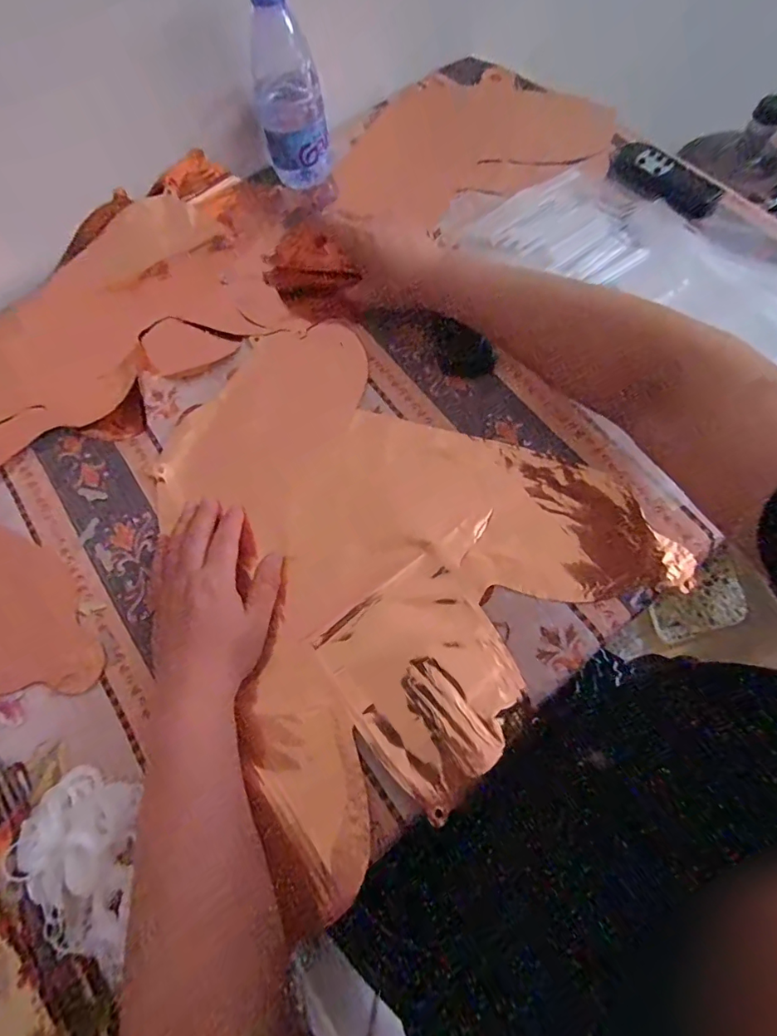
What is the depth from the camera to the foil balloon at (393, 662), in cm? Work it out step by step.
Opposite edges: (673, 542), (293, 938)
True size across the line of sight ≈ 44.5 cm
Size in pixels = sqrt((673 - 293)^2 + (938 - 542)^2) = 549 px
Focal length ≈ 480 px
Distance = focal length * true size / size in pixels = 480 * 44.5 / 549 = 38.9 cm
